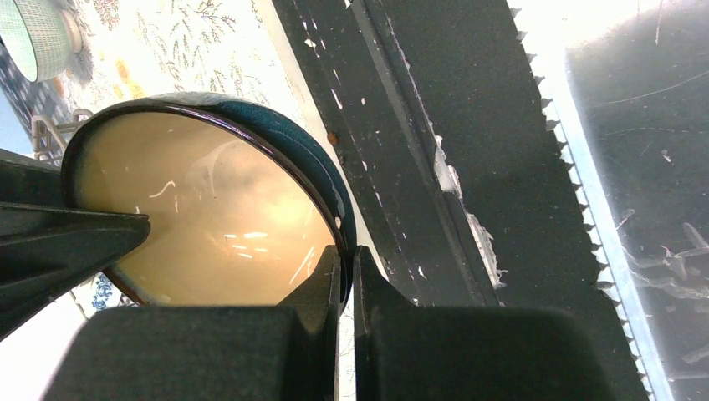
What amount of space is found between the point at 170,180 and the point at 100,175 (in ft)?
0.087

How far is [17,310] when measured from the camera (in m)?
0.135

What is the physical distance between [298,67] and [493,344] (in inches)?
9.96

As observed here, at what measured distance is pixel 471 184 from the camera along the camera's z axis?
0.665 ft

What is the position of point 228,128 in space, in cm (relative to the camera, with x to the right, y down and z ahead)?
(-4.1, -2.4, 11.4)

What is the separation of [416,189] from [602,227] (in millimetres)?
101

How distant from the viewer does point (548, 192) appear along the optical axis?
0.180 metres

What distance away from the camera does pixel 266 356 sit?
0.032 metres

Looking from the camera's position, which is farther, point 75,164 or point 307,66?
point 307,66

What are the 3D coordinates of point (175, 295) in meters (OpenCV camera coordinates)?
(-0.092, 0.046, 0.180)

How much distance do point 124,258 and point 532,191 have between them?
0.671 feet

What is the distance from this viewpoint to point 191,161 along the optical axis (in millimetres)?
162

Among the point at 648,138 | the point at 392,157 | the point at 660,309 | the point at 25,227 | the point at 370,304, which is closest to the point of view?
the point at 370,304

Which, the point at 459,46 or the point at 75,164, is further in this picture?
the point at 459,46

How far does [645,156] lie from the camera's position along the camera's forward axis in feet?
0.500

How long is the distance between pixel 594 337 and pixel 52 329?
0.868 meters

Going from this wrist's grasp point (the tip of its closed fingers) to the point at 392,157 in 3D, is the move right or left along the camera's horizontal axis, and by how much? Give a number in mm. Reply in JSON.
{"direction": "right", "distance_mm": 25}

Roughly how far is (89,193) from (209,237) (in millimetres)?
54

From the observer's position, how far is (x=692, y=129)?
0.141 metres

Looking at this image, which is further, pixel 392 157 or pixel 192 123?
pixel 392 157

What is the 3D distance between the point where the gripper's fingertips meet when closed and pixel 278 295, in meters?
0.055

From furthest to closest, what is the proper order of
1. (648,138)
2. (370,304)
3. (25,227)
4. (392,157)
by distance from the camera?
(392,157), (648,138), (25,227), (370,304)

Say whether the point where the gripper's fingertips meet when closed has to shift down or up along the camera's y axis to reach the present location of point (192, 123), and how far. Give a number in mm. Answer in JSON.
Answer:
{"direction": "up", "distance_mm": 51}

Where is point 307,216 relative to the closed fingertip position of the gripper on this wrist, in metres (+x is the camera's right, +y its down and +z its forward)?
(-0.020, -0.013, 0.016)

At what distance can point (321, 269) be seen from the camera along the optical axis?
4.44 inches

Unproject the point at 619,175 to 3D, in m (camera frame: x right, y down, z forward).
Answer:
(0.119, -0.013, 0.160)

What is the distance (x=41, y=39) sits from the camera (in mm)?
389
